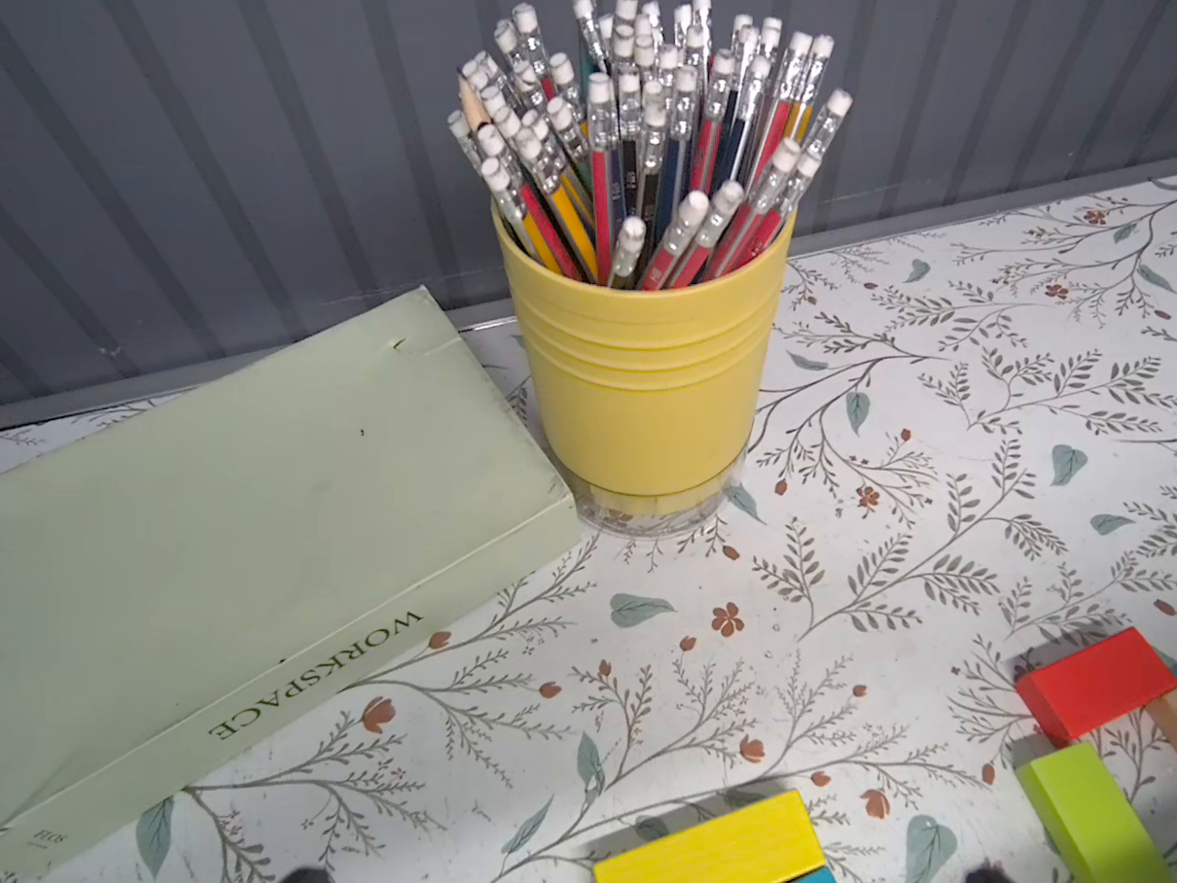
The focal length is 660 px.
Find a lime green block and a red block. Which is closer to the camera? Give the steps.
Lime green block: pixel (1125, 881), depth ≈ 25.3 cm
Red block: pixel (1093, 687), depth ≈ 29.2 cm
Depths: 25.3 < 29.2
Answer: lime green block
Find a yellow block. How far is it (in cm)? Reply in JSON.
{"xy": [691, 873], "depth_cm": 25.8}
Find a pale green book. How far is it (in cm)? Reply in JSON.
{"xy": [179, 577], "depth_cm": 30.0}
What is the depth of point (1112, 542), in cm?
34.6
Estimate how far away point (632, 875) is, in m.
0.258
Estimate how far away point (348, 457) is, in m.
0.333
